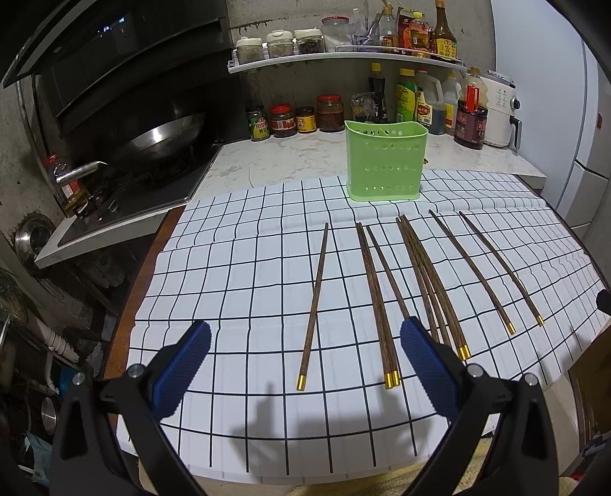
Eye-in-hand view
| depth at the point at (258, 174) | 55 cm |
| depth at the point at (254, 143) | 74 cm |
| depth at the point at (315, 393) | 20 cm |
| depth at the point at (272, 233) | 37 cm |
